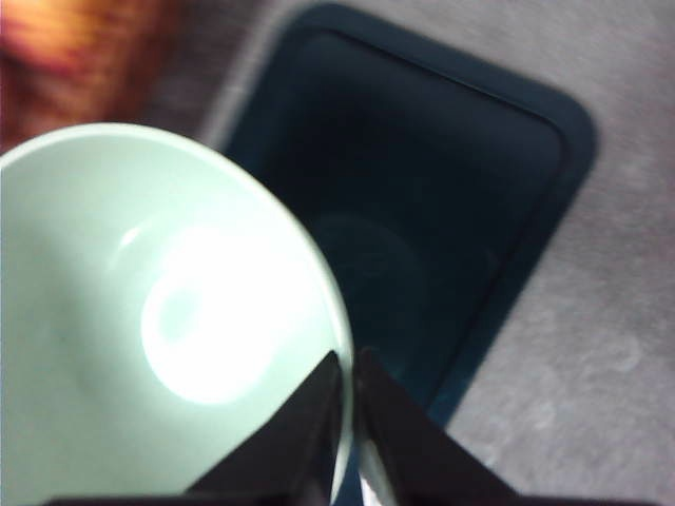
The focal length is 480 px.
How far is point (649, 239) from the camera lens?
0.199 meters

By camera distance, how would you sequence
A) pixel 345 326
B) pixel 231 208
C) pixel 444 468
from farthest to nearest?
1. pixel 231 208
2. pixel 345 326
3. pixel 444 468

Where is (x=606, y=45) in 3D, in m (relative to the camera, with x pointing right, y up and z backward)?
(0.111, 0.088, -0.205)

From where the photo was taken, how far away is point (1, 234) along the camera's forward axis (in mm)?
136

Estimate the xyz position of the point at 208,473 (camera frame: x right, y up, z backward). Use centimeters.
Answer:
(-2.1, -3.4, -7.2)

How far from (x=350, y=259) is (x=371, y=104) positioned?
0.241 ft

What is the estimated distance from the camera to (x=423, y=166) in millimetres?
217

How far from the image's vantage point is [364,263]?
0.222 meters

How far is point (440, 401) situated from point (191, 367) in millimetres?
107

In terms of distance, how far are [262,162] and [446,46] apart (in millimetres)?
101

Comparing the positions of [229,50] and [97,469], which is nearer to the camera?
[97,469]

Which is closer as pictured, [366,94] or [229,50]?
[366,94]

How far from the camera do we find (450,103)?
0.215 meters

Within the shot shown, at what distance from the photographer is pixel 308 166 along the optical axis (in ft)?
0.753

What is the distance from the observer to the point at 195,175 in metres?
0.138

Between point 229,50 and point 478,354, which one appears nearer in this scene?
point 478,354

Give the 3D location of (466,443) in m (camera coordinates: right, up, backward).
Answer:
(0.053, -0.085, -0.212)

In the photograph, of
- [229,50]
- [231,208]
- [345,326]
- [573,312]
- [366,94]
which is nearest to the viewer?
[345,326]

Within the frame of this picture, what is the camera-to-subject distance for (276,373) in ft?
0.523

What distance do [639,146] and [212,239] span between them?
17.7 centimetres

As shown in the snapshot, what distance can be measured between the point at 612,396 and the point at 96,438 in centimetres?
19.8

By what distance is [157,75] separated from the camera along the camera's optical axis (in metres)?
0.253

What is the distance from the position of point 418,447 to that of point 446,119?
16.8cm
